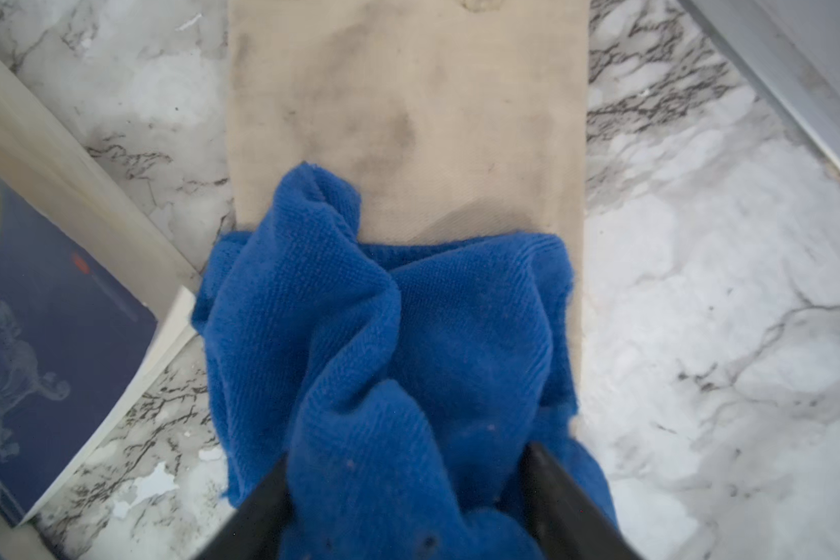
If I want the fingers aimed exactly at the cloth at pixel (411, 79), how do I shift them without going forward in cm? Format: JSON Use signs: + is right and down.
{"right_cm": 0.1, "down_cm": -9.1}
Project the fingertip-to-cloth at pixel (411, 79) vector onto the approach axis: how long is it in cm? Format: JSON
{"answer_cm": 7.7}
